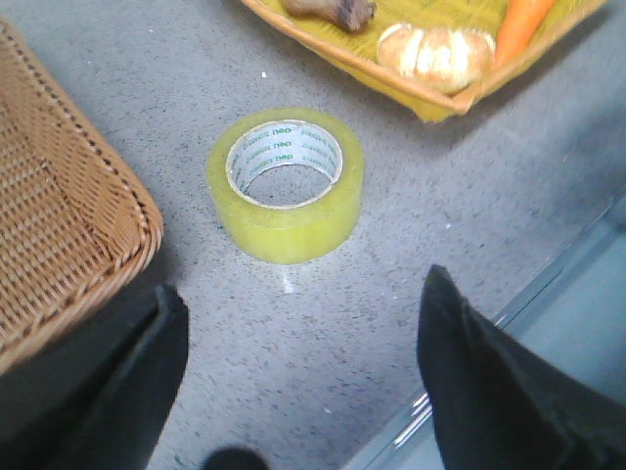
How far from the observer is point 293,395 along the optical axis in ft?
0.96

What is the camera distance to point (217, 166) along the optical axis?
33.6 centimetres

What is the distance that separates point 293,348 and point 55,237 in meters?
0.19

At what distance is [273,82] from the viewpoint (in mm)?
453

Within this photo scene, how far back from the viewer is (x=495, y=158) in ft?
1.27

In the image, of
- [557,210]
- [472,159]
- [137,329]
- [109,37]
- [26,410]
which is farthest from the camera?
[109,37]

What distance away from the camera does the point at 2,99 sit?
0.42 meters

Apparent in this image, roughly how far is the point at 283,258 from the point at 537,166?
0.21 m

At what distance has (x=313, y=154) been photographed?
1.242ft

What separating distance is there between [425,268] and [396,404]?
0.09 meters

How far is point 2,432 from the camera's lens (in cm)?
6.0

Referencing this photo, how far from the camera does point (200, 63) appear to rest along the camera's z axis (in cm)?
47.5

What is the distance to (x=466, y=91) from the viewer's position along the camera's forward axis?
1.096ft

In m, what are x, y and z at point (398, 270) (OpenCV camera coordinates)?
(0.059, 0.040, 0.335)

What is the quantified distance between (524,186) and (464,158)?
5.1 cm

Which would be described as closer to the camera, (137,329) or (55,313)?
(137,329)

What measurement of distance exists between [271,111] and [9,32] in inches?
9.07

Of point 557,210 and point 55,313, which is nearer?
point 55,313

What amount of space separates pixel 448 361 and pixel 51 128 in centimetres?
35.8

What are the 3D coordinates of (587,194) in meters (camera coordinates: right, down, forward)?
(0.205, -0.014, 0.363)

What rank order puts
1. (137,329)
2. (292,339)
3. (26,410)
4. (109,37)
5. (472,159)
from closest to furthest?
(26,410) → (137,329) → (292,339) → (472,159) → (109,37)

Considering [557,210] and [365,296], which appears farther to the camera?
[557,210]

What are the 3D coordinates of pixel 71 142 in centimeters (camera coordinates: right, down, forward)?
(-17.2, -5.0, 34.4)
